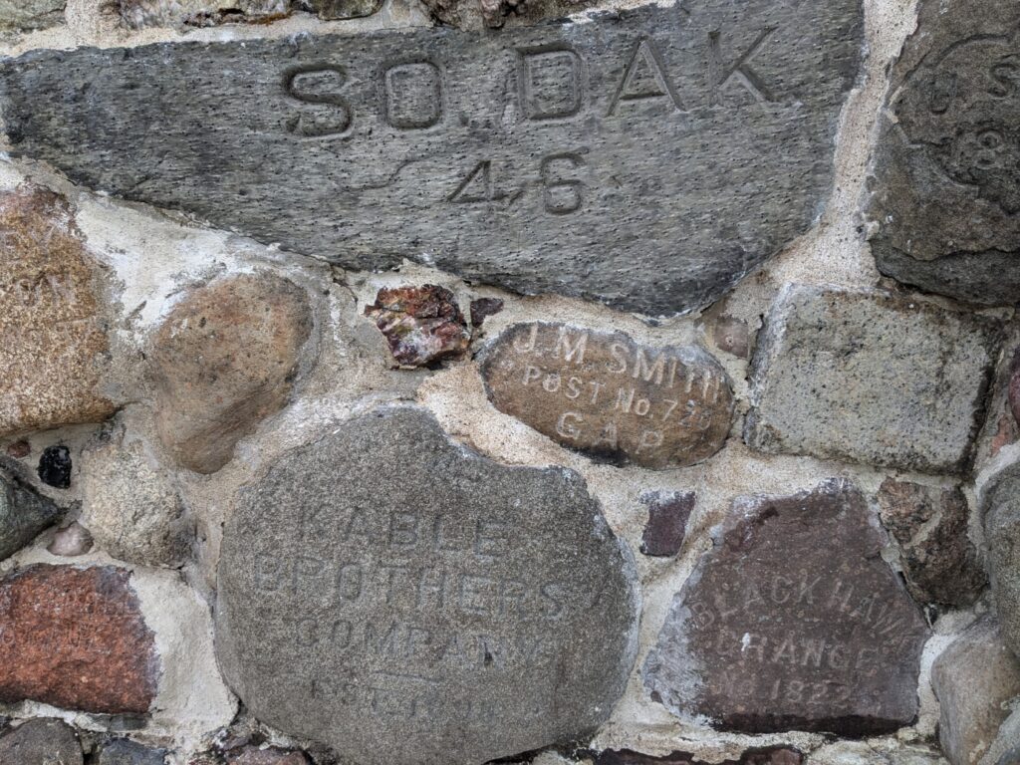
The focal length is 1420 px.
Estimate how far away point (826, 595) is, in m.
1.446
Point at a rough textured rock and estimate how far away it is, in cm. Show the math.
Location: (793, 623)
Endpoints: (643, 675), (900, 584)
Apparent size = sqrt((900 - 643)^2 + (675 - 584)^2) = 273 px
True size ≈ 28.0 cm
Depth = focal length * true size / apparent size = 1420 * 28.0 / 273 = 145.6 cm
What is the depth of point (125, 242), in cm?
141.8
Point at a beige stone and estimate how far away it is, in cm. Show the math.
Location: (610, 392)
Endpoints: (481, 365), (730, 421)
Apparent size = sqrt((730 - 481)^2 + (421 - 365)^2) = 255 px
True size ≈ 25.5 cm
Depth = focal length * true size / apparent size = 1420 * 25.5 / 255 = 142.0 cm
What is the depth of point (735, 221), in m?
1.374
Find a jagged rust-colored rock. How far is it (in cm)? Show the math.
Location: (420, 324)
Endpoints: (368, 306), (468, 343)
Apparent size = sqrt((468 - 368)^2 + (343 - 306)^2) = 107 px
True size ≈ 10.8 cm
Depth = focal length * true size / apparent size = 1420 * 10.8 / 107 = 143.3 cm
